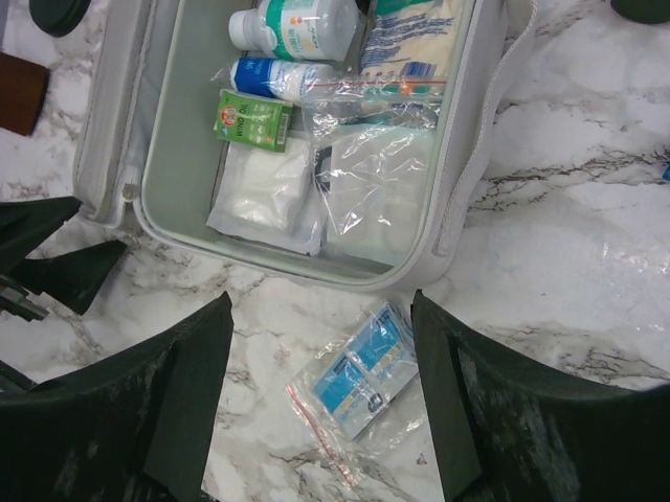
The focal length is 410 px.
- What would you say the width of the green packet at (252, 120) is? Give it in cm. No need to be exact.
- 4 cm
